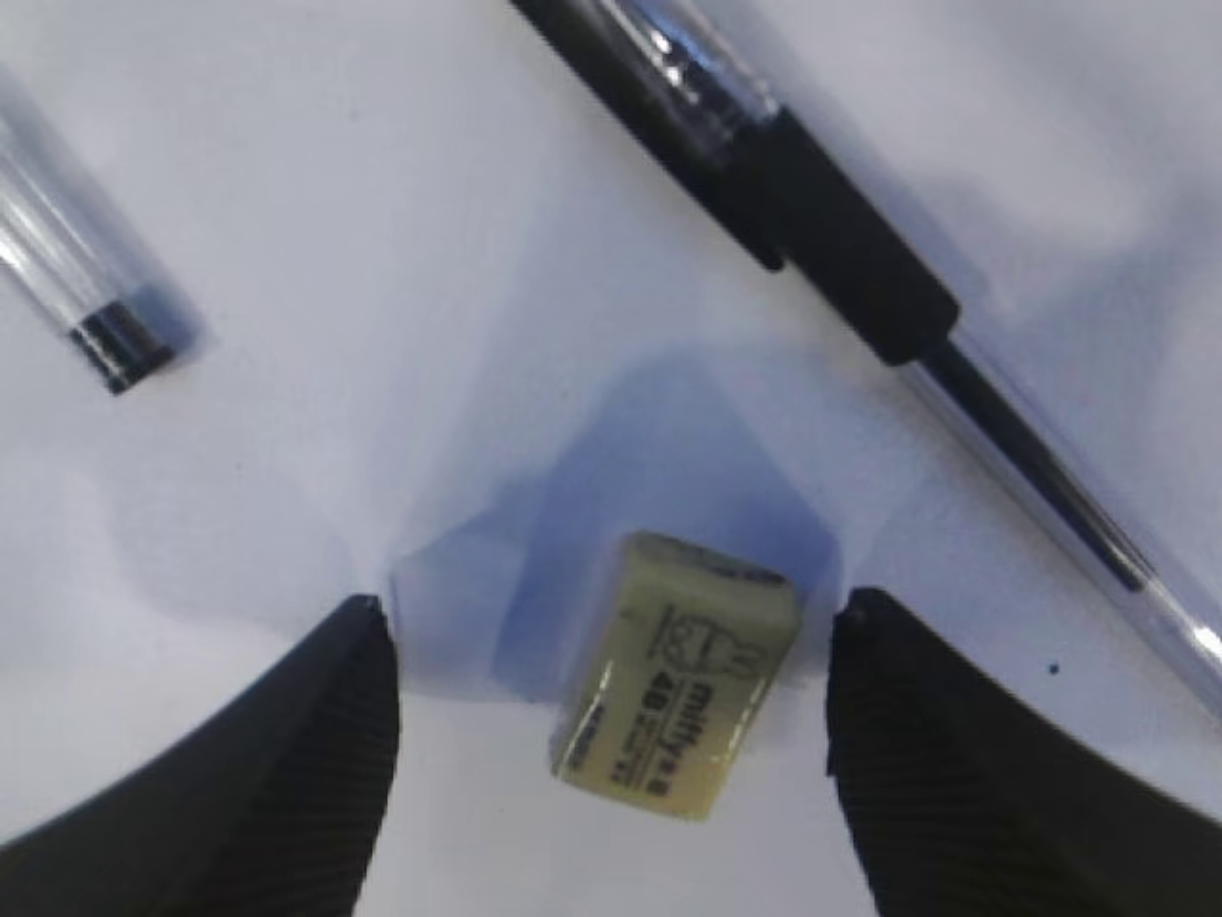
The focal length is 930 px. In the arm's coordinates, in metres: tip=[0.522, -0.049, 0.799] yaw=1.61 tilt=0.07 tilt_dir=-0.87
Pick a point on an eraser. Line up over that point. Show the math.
Eraser: at (676, 677)
Going straight down, the gripper lands at: (606, 618)
Error right in the image ≈ 0.009 m
Error up in the image ≈ -0.002 m
Image right, in the arm's axes = (cos(yaw), sin(yaw)) = (cos(1.61), sin(1.61)) = (-0.039, 0.999)
Image up, in the arm's axes = (-sin(yaw), cos(yaw)) = (-0.999, -0.039)
Move = error right × image right + error up × image up = 0.009 × (-0.039, 0.999) + (-0.002) × (-0.999, -0.039) = (0.002, 0.009) m
New position = tip + move = (0.522, -0.049) + (0.002, 0.009) = (0.524, -0.040) m
Distance to move = √(0.002² + 0.009²) = 0.009 m
Lined up already (within 0.02 m)? 0.009 < 0.02, so yes
